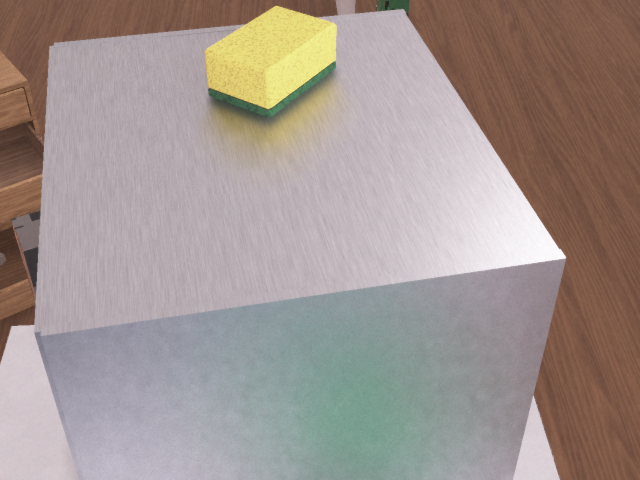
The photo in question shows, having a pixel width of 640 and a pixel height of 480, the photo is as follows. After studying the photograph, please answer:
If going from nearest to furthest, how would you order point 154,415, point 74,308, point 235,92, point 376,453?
1. point 74,308
2. point 154,415
3. point 376,453
4. point 235,92

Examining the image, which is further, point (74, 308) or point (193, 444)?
point (193, 444)

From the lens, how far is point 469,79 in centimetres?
331.3

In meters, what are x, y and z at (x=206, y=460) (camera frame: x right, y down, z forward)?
(-0.070, 0.136, 0.535)

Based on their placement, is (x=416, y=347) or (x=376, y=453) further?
(x=376, y=453)

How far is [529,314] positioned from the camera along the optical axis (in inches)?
20.14

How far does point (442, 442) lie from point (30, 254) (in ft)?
1.47

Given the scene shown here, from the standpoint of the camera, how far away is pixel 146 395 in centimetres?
48.6

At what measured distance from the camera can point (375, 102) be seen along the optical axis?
2.024ft

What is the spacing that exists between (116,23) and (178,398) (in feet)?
11.26

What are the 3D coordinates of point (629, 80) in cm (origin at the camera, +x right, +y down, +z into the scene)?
(117.9, -60.7, 330.5)

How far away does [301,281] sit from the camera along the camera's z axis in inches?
18.65

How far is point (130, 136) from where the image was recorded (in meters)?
0.58

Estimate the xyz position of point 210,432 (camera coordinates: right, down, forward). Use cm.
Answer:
(-6.5, 11.5, 51.9)

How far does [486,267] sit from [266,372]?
13.8cm

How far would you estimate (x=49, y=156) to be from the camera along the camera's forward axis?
566mm

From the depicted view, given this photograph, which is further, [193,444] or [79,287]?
[193,444]

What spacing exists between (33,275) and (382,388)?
0.45 m

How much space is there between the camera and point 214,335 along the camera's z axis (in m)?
0.47

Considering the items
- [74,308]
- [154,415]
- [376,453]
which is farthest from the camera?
[376,453]

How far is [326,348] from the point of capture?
1.618ft

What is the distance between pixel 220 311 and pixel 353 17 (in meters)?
0.35

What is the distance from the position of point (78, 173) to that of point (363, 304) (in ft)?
0.68
